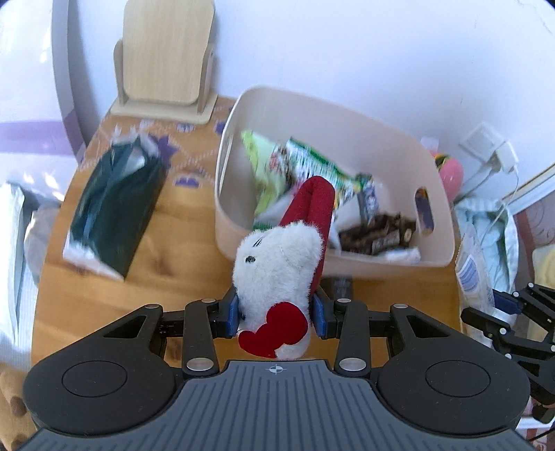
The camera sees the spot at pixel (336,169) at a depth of 0.297m.
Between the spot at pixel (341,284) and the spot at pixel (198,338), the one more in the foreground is the spot at pixel (198,338).
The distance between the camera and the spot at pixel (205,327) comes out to 0.081m.
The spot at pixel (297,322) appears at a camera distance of 0.112m.
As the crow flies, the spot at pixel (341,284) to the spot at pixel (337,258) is 0.092m.
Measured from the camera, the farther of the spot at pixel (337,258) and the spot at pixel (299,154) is the spot at pixel (299,154).
